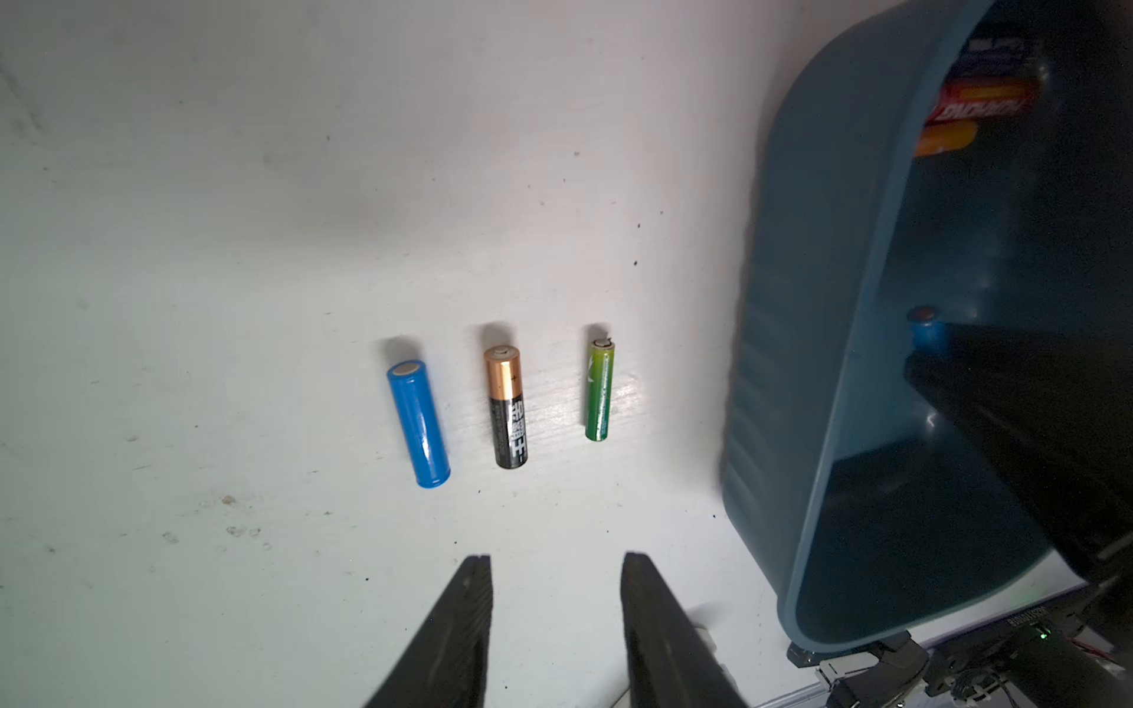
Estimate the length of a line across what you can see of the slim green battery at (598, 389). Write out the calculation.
Actual size ≈ 4.4 cm
Edges: (596, 441), (602, 338)
Apparent size = √((602 − 596)² + (441 − 338)²) = 103 px
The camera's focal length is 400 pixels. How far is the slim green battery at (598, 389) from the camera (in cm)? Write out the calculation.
Depth = focal length × actual size / apparent size = 400 × 4.4 / 103 = 17.1 cm
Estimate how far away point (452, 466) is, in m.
0.173
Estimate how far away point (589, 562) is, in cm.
21.7
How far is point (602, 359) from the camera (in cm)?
15.9
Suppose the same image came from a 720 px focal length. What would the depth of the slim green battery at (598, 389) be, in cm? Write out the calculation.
Depth = focal length × actual size / apparent size = 720 × 4.4 / 103 = 30.8 cm
